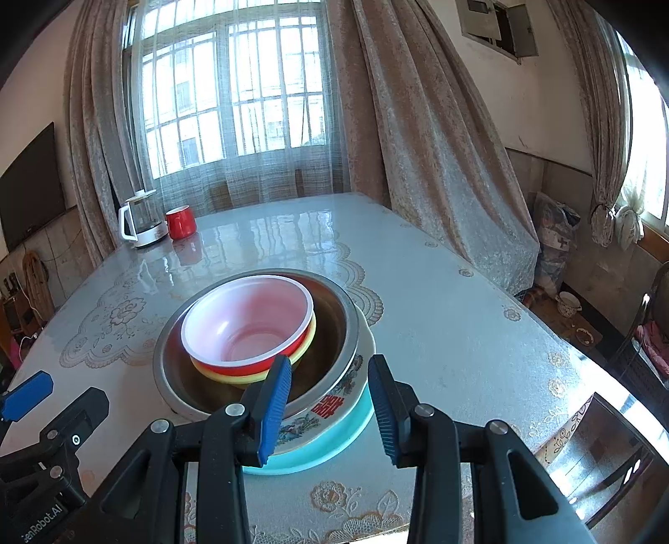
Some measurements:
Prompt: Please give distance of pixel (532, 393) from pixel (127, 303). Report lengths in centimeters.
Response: 65.1 centimeters

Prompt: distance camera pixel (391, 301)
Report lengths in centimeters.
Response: 34.5 centimeters

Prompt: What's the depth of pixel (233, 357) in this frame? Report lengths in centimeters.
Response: 23.5 centimeters

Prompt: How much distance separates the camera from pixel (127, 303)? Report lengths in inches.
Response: 15.5 inches

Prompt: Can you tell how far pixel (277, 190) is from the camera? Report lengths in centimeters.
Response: 112.4 centimeters

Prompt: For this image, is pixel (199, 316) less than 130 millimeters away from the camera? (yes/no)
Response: no

